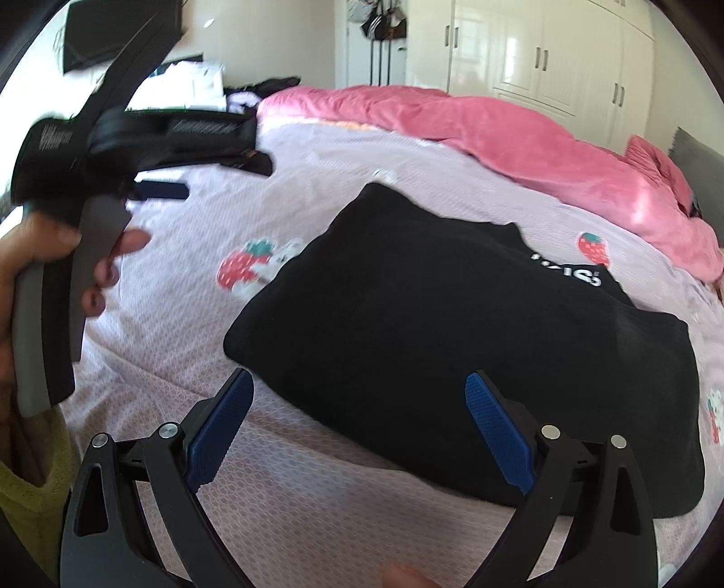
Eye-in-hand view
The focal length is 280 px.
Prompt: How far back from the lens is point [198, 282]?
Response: 212 millimeters.

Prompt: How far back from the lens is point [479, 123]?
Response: 445 millimeters.

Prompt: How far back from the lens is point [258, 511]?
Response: 98 millimeters.

